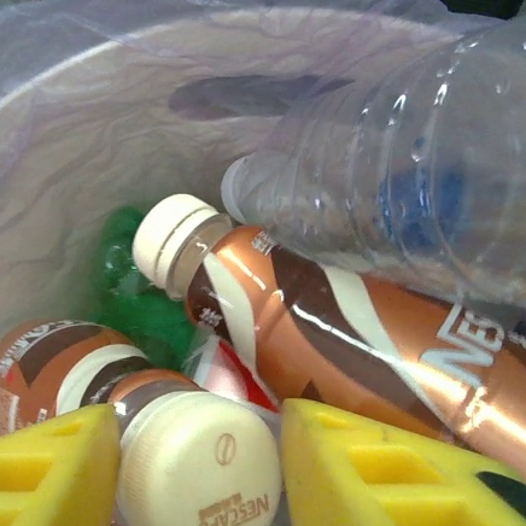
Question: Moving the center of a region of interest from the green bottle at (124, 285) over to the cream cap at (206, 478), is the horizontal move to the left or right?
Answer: right

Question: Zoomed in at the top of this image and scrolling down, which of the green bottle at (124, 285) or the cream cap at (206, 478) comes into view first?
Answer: the green bottle

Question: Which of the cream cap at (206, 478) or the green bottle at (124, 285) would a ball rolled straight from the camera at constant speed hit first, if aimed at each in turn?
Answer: the cream cap

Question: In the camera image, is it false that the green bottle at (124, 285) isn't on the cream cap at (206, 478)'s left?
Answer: yes

